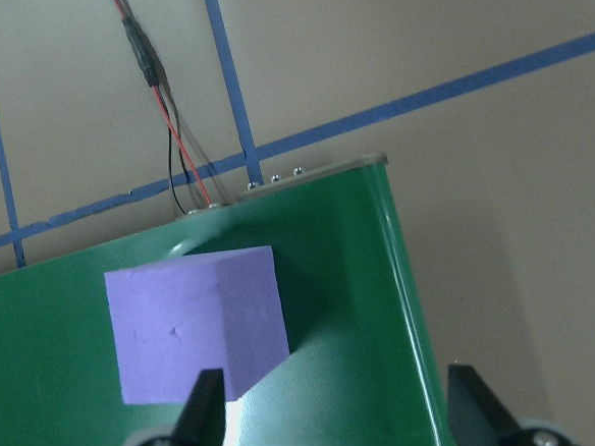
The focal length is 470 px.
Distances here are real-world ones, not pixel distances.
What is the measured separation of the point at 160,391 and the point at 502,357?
19.6 cm

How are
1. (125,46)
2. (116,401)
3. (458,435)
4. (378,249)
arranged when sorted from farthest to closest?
(125,46) > (116,401) > (378,249) > (458,435)

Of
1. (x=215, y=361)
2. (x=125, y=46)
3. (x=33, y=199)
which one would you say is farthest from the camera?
(x=33, y=199)

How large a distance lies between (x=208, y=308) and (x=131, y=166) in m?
0.212

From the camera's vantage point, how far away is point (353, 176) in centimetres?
23.6

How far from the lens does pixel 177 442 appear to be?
4.40 inches

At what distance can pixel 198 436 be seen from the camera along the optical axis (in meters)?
0.115

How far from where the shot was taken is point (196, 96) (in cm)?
35.0

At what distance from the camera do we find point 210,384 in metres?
0.140

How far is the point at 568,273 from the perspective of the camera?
0.876ft

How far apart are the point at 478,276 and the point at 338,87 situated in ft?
0.491

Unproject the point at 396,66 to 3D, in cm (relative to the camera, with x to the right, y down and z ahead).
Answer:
(6.3, -9.9, 29.7)

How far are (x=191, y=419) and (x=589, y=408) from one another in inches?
9.70

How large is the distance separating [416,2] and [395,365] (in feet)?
0.715

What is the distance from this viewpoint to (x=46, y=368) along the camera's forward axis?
0.315 metres

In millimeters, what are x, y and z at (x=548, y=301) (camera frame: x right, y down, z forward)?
(145, 45, 271)

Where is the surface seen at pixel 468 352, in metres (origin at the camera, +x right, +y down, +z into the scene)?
(0.104, 0.079, 0.287)

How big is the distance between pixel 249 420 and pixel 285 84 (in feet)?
0.705

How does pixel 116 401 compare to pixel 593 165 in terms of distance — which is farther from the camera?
pixel 116 401

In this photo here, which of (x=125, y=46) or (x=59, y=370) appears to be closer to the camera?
(x=59, y=370)

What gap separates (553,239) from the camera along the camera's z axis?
0.882ft

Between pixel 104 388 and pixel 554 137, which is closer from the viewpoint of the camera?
pixel 554 137

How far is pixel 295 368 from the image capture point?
0.251 meters
